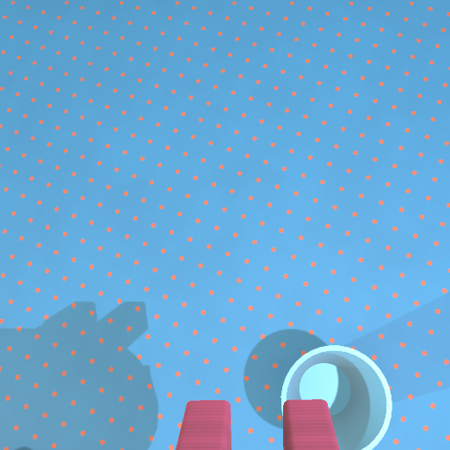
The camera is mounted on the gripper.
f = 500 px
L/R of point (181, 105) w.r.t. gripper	left
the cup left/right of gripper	right
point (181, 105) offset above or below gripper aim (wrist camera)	3.4 inches up
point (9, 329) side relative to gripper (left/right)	left
